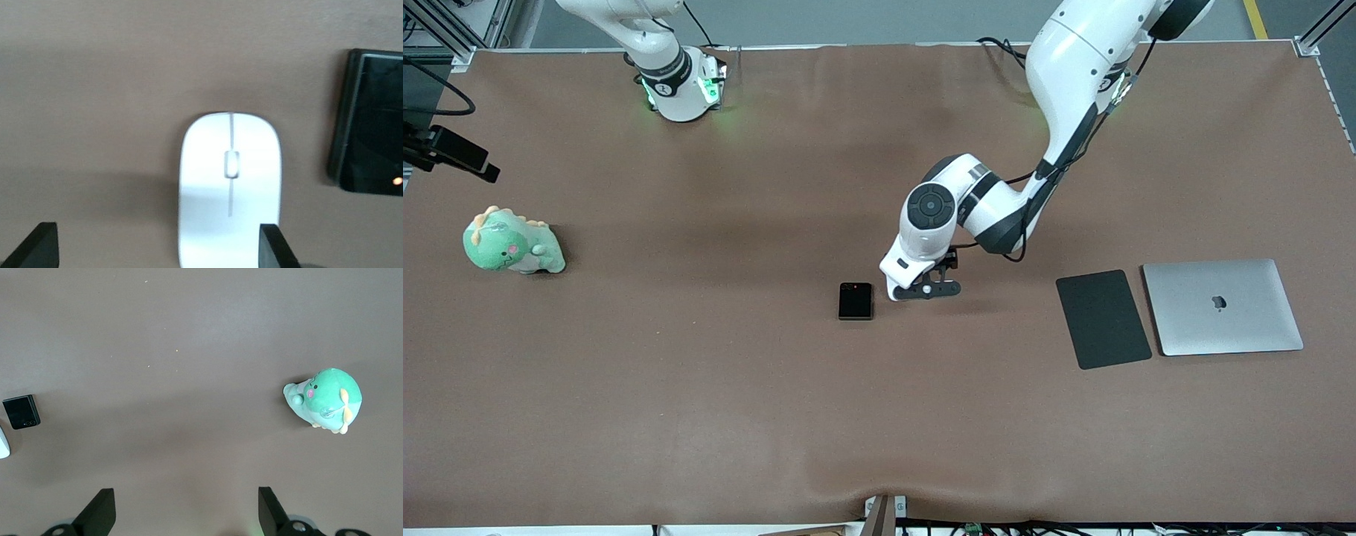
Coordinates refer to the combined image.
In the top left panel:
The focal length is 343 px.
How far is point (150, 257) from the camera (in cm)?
22.7
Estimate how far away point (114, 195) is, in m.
0.218
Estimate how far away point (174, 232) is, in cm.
22.3
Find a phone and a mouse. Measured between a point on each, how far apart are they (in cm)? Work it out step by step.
Phone: at (395, 123), depth ≈ 19.2 cm
Mouse: at (229, 198), depth ≈ 19.3 cm
Offset in the image plane ≈ 10.3 cm
Depth offset = 19.3 - 19.2 = 0.1 cm
Total distance = √(offset in the image plane² + depth offset²) = √(10.3² + 0.1²) = 10.3 cm
